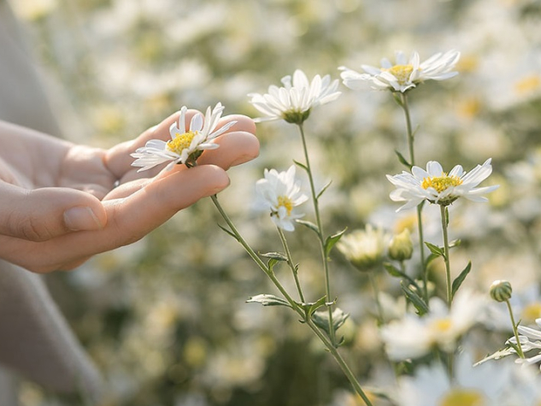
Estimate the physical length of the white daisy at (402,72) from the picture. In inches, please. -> 2.0 inches end to end.
